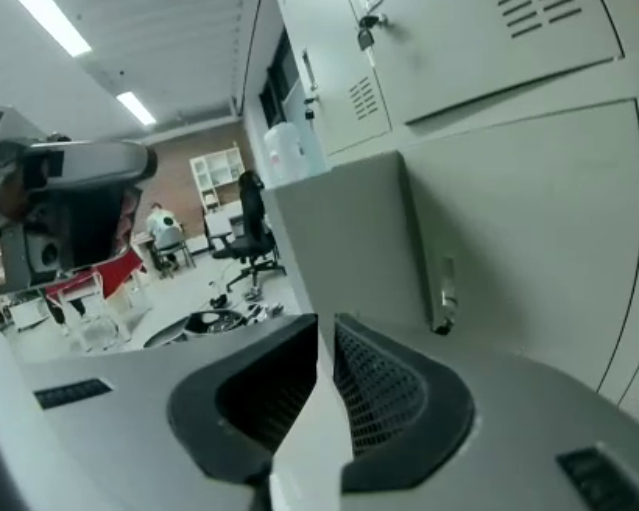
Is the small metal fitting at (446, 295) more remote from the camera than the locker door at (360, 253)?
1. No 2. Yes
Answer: 2
